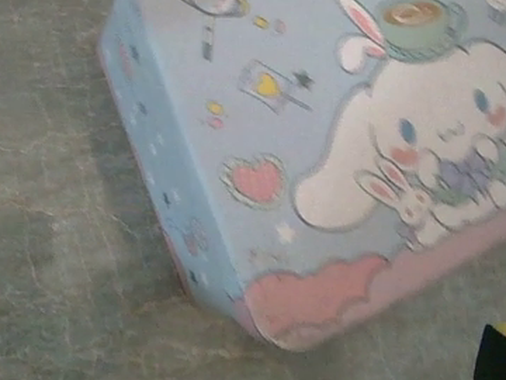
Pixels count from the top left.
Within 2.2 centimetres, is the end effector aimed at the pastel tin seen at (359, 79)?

No.

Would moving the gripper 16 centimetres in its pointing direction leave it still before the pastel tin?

No.

